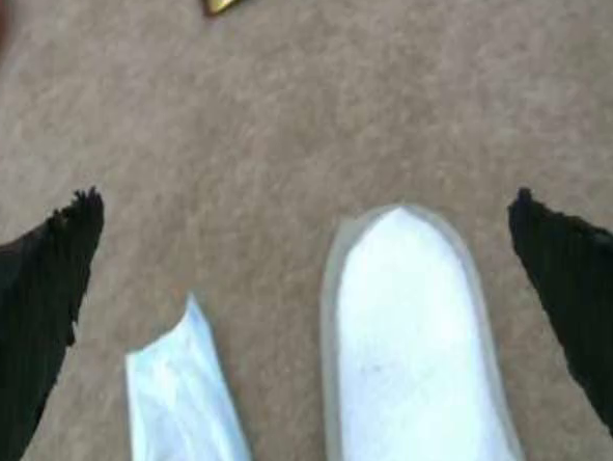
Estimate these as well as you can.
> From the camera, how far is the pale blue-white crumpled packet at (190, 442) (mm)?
244 mm
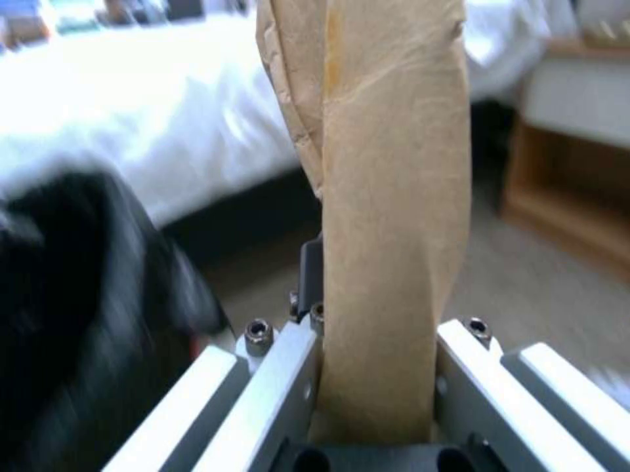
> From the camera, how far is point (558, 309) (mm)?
789 mm
